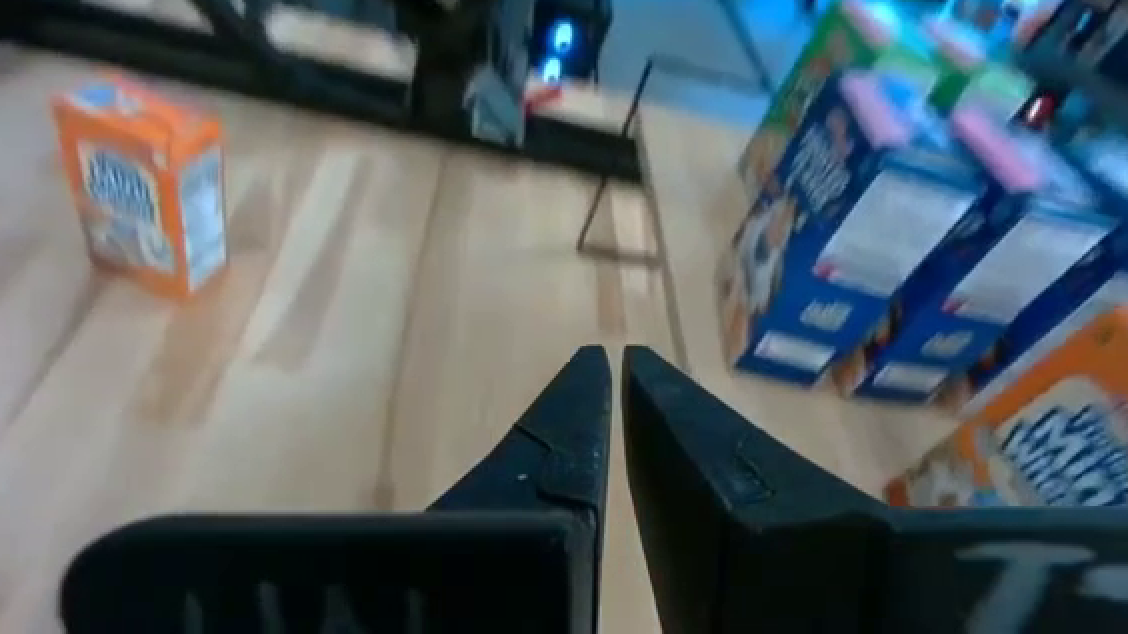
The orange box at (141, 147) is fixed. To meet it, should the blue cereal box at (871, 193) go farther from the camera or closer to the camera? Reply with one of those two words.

Farther.

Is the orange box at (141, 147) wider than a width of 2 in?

Yes.

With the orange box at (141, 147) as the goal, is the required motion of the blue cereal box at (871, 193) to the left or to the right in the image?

Left.

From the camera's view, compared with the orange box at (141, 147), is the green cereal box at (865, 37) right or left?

Right.

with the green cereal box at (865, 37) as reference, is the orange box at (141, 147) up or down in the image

Down.

